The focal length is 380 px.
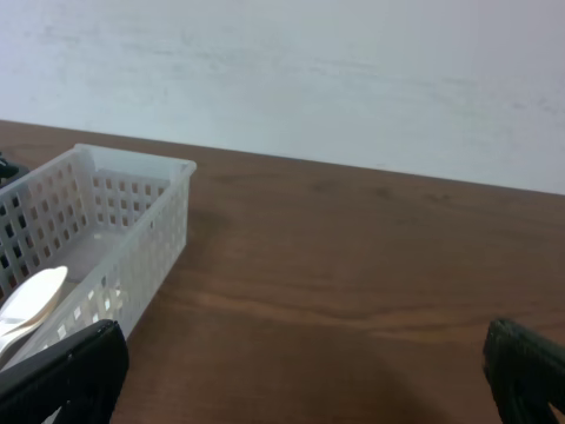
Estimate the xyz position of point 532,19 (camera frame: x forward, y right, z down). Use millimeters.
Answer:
(483, 328, -253)

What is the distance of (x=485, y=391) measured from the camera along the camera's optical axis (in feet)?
0.933

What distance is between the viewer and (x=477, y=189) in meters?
0.593

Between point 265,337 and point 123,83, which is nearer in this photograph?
point 265,337

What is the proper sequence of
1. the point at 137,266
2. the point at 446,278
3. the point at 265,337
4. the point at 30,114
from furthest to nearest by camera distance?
the point at 30,114
the point at 446,278
the point at 265,337
the point at 137,266

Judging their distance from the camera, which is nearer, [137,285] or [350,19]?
[137,285]

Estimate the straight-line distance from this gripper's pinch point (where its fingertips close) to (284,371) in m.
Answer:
0.209

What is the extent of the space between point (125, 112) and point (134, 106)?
0.021 meters

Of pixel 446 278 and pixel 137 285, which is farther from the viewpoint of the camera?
pixel 446 278

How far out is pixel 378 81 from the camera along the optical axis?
1.791ft

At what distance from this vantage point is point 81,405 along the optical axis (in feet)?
0.274

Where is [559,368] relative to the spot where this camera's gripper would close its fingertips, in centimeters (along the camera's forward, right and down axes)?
(-2.9, 4.6, -0.6)

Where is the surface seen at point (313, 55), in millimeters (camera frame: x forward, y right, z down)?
(538, 44, -221)

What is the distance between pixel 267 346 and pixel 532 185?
0.534m

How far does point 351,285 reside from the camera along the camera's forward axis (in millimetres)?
375

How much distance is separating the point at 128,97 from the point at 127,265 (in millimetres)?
420

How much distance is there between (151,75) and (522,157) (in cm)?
58.3

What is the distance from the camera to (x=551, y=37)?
0.490 m

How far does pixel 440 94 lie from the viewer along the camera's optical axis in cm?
54.6

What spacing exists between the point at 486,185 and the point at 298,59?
362 mm

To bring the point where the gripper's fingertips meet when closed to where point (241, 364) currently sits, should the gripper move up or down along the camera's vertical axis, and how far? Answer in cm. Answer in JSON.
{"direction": "down", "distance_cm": 8.0}

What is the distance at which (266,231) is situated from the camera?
0.441 meters

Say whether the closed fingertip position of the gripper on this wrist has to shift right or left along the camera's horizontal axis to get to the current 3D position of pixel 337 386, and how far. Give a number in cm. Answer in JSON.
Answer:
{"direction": "right", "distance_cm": 3.7}

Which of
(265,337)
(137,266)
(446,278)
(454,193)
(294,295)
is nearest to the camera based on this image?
(137,266)

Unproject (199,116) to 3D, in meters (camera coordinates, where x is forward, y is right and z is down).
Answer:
(0.604, -0.130, -0.150)

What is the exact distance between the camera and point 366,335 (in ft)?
1.057

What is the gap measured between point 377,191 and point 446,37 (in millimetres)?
229
